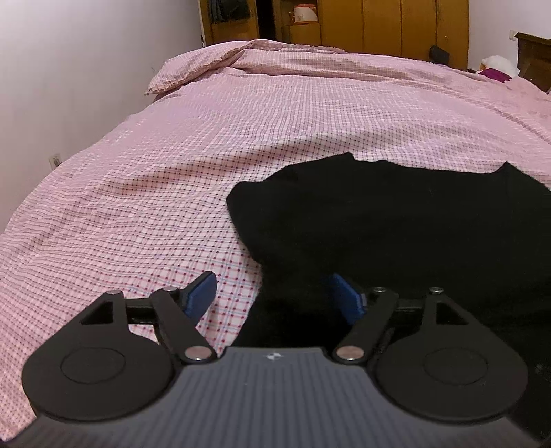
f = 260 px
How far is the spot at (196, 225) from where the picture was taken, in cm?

22.5

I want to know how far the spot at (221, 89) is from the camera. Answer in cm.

60.5

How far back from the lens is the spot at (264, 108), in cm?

44.7

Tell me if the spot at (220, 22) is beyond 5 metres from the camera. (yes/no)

No.

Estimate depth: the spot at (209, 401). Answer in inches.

1.7

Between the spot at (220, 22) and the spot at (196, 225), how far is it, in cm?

301.1

